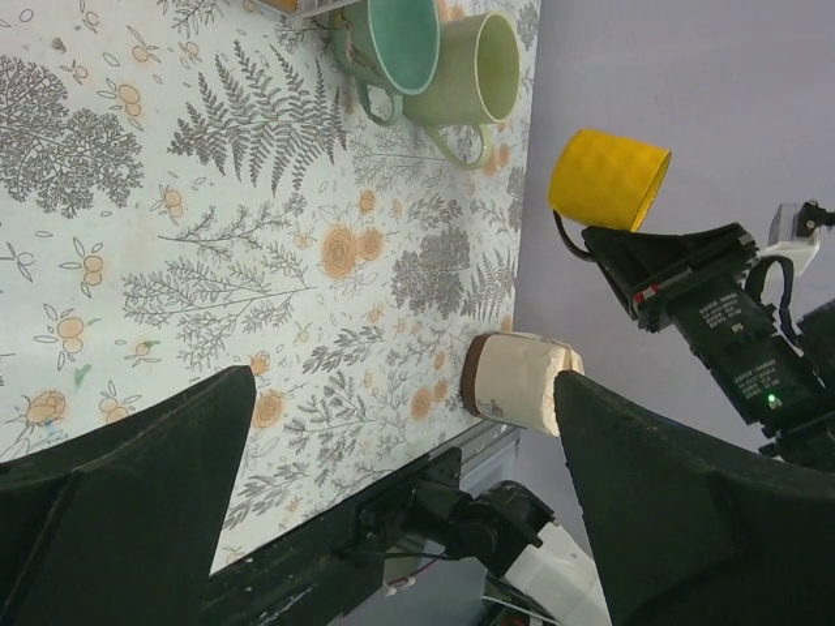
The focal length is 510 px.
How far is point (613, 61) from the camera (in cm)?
66.3
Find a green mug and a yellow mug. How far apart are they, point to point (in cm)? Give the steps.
Green mug: pixel (398, 26), depth ≈ 40.2 cm
Yellow mug: pixel (607, 176), depth ≈ 43.7 cm
Gap in the image plane ≈ 20.9 cm
Depth gap = 43.7 - 40.2 = 3.5 cm
Total distance = √(gap in the image plane² + depth gap²) = √(20.9² + 3.5²) = 21.2 cm
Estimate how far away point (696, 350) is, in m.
0.40
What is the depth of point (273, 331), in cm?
38.9
